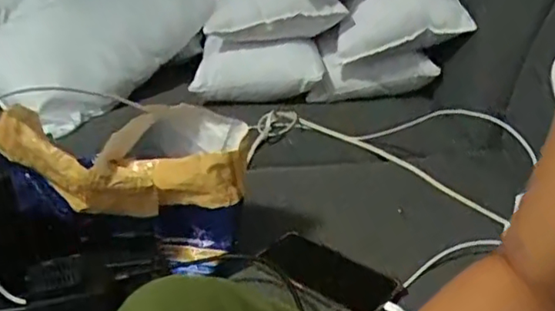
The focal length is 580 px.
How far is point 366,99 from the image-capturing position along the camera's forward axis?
1172mm

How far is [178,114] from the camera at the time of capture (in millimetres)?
684

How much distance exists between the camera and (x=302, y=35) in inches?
44.18

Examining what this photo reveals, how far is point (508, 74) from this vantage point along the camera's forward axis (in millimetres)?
976

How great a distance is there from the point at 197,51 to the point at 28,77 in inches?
16.88

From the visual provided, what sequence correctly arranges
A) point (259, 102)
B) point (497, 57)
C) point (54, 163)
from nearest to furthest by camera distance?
point (54, 163), point (497, 57), point (259, 102)

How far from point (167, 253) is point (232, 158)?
159 mm

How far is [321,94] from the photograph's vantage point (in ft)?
3.794

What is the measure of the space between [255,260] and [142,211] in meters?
0.140

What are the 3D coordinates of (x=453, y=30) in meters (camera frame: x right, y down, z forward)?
(0.329, -0.235, 1.089)

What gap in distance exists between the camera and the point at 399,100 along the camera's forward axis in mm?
1174

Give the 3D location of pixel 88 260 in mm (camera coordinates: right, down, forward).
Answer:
(-211, 117, 647)

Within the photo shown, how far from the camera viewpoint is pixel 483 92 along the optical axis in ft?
3.253

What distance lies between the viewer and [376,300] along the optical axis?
2.377 feet

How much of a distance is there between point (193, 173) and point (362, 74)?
0.603 meters

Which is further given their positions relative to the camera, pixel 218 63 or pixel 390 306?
pixel 218 63

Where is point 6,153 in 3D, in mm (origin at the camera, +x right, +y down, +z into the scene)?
(-286, -2, 615)

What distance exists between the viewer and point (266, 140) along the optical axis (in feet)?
3.368

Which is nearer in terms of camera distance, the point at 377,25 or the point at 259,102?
the point at 377,25

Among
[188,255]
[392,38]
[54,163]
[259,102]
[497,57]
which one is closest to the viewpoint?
[54,163]

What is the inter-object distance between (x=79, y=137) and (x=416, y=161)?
0.616 m

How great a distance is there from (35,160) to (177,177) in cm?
14.5

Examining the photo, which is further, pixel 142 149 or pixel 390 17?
pixel 390 17
